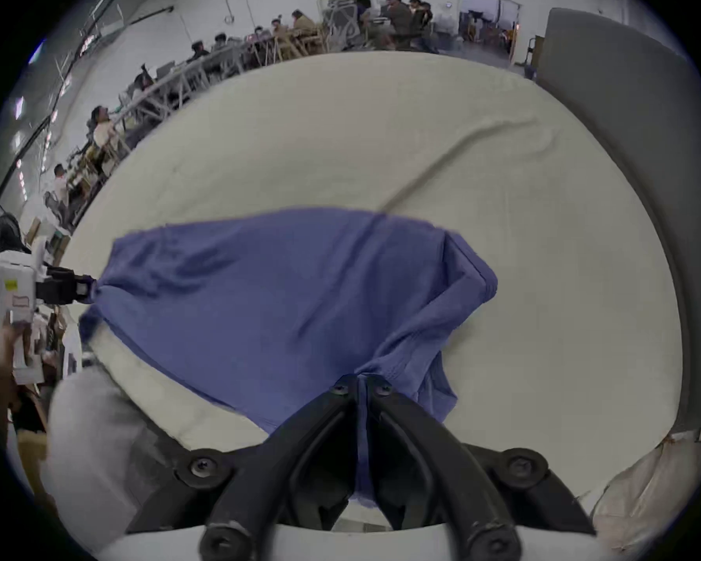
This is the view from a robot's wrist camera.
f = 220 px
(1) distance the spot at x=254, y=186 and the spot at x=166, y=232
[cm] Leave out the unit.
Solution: 14.2
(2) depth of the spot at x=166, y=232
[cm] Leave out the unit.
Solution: 23.7
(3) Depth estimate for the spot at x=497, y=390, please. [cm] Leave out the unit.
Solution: 13.8
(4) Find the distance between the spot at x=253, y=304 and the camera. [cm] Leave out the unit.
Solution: 21.7
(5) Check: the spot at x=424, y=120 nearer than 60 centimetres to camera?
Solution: yes
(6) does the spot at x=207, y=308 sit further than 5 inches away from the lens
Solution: yes
